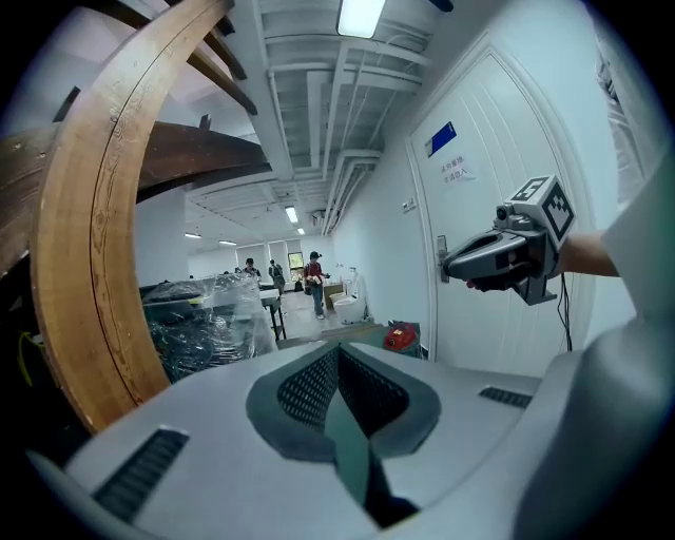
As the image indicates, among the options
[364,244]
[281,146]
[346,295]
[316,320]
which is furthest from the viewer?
[346,295]

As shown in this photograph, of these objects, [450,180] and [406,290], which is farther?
[406,290]

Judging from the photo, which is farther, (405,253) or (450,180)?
(405,253)

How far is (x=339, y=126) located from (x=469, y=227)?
168.0 centimetres

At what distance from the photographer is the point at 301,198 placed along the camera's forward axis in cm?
358.9

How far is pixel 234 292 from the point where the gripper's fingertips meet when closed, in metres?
0.735

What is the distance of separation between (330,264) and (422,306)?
3.793m

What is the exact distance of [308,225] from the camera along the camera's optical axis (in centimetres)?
453.7

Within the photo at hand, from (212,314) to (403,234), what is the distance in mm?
1679

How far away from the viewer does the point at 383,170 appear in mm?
1709

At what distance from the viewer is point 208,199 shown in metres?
2.540

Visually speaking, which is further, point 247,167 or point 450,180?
point 247,167

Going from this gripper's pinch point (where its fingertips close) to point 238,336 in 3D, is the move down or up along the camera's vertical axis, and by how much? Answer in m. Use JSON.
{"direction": "down", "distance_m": 0.271}

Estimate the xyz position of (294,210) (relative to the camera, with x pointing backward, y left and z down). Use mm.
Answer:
(-3417, 959, -1274)

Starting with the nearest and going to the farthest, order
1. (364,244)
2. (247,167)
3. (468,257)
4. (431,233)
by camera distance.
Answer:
(468,257) < (431,233) < (247,167) < (364,244)

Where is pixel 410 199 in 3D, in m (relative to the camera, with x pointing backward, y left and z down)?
(-1.328, -0.680, -0.618)

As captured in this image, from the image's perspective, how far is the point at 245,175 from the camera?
6.044ft

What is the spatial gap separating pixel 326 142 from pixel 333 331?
2.753 m

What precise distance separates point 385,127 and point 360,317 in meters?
3.214

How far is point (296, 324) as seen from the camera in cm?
323.3

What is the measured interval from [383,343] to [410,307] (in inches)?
23.76

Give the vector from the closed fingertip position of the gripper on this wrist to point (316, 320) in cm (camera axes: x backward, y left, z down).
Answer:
(-331.3, 46.0, 114.4)

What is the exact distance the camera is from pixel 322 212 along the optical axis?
442.8cm

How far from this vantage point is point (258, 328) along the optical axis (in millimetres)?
823

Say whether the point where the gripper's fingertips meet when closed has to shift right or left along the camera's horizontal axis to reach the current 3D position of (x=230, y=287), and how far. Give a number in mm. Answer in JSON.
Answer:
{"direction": "left", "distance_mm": 495}

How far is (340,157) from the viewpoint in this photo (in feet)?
5.481

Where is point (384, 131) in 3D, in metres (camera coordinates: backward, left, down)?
(-1.416, -0.527, -1.514)
